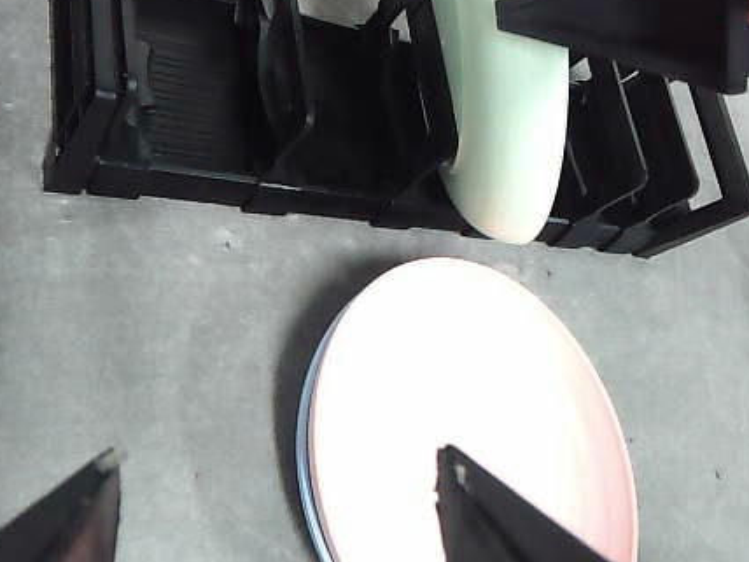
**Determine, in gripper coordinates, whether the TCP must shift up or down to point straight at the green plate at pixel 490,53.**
You'd move up.

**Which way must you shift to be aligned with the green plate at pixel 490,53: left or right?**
Going by the photo, right.

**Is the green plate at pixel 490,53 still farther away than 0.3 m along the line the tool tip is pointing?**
No

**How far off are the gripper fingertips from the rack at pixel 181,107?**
Approximately 294 mm.

